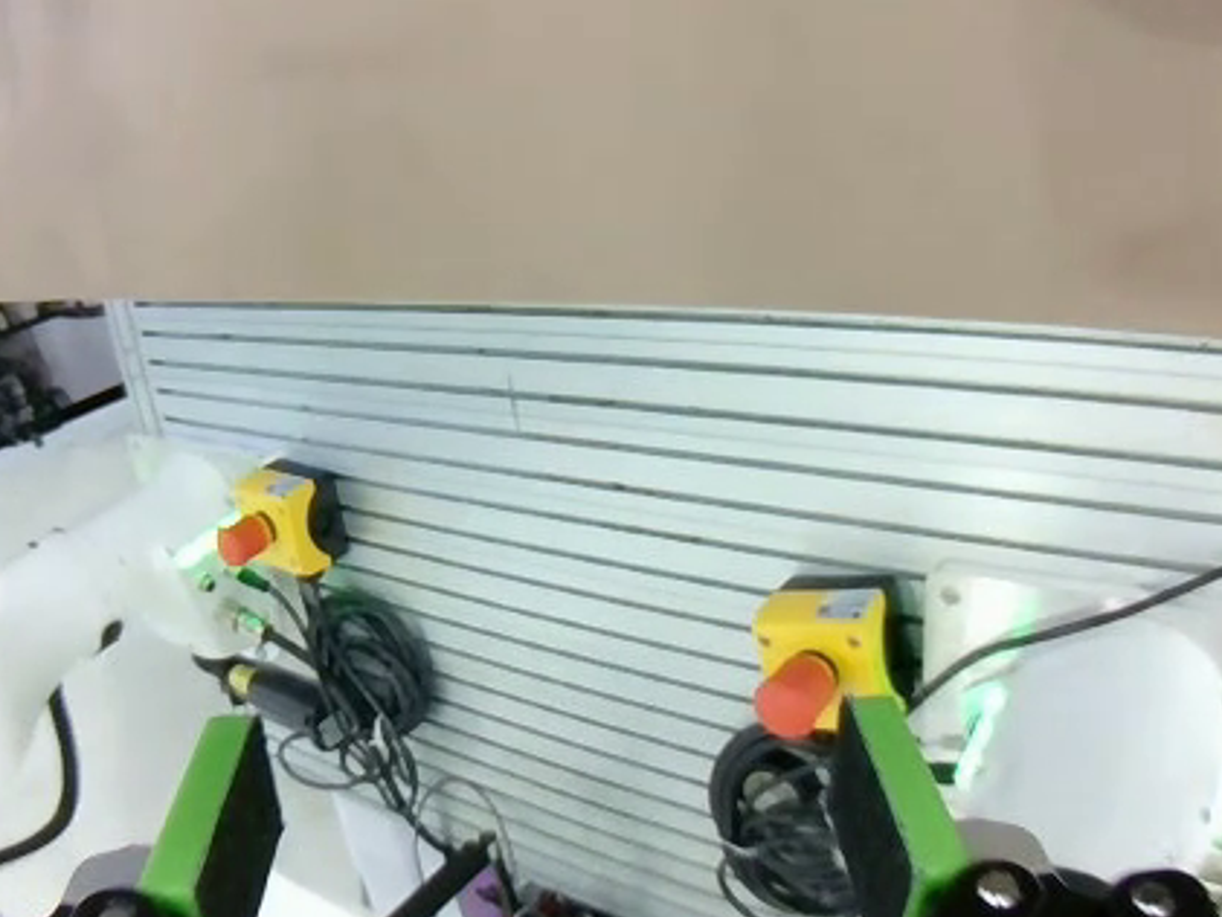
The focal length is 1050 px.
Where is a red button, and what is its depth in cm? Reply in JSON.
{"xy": [790, 700], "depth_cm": 55.2}
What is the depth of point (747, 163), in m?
0.409
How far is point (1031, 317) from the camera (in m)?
0.363
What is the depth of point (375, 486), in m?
0.855
